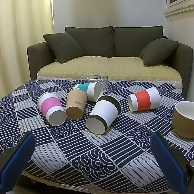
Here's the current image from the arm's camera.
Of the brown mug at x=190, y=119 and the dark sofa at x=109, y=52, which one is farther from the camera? The dark sofa
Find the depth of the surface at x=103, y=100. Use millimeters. Roughly 377 millimeters
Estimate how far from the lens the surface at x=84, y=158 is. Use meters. Roughly 0.277 meters
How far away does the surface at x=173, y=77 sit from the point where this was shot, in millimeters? Roughly 915 millimeters
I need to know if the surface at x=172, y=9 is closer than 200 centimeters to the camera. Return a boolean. True
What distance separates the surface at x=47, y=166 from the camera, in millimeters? Roughly 281 millimeters
